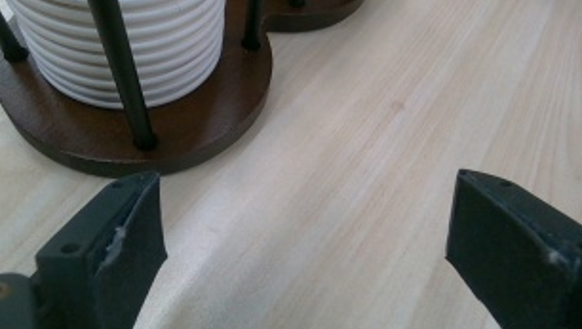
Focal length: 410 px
The picture puts point (295, 257) at a depth of 140 millimetres.
Of point (50, 56) and point (286, 23), the camera is farther from point (286, 23).
Measured from the camera, point (80, 82) is 136 millimetres away.
In camera coordinates, point (337, 280) has a depth of 139 millimetres.
From the lens, point (143, 284) is about 84 millimetres away.
